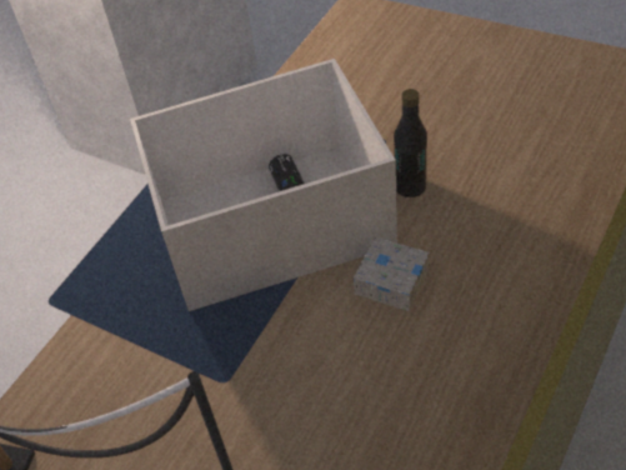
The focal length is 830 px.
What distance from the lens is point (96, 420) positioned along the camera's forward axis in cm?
106.9

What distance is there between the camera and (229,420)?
4.377 feet

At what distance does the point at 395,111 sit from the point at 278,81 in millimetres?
334

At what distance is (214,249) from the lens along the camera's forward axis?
139.0 cm

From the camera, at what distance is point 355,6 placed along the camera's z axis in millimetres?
2054

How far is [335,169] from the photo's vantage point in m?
1.685

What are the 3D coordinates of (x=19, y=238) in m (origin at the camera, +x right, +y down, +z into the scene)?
(-0.949, 0.010, 2.612)

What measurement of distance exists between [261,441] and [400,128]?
606mm

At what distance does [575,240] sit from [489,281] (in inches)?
7.06

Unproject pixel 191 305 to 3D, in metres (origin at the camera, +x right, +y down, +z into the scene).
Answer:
(-0.217, 0.127, 1.476)

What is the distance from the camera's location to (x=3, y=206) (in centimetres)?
271.4

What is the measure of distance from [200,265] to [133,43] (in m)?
1.204

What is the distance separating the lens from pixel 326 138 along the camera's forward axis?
1699mm

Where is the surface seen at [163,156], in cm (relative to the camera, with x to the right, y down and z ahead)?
(-29.1, -15.2, 159.2)

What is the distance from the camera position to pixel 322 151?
5.648 feet

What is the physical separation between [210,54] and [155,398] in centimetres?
197.4

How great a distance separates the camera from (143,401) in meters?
0.996

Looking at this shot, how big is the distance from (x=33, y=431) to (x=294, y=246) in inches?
21.21
